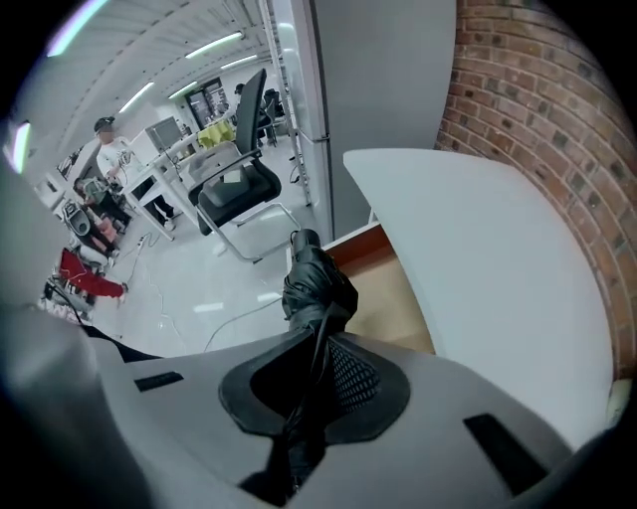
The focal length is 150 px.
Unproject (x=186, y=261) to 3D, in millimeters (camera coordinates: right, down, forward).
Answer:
(-1220, 51, 1129)

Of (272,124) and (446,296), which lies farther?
(272,124)

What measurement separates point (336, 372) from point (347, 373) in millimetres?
16

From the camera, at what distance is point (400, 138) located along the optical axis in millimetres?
448

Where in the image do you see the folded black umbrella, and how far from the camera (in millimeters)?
(314, 287), 108 millimeters

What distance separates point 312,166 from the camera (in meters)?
0.584

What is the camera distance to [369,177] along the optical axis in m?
0.173

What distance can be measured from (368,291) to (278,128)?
133.96 inches

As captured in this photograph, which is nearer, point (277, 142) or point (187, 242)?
point (187, 242)

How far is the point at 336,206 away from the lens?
68.5 centimetres

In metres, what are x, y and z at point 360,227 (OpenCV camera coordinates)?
(0.243, -0.170, 0.851)

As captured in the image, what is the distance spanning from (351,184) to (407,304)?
1.679 feet

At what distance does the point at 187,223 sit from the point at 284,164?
141.2cm

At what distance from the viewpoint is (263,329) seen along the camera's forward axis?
80.1cm

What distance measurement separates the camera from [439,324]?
0.278ft

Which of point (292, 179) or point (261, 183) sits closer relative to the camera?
point (261, 183)

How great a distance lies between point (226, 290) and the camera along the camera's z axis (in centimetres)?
94.4

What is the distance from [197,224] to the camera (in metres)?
1.217
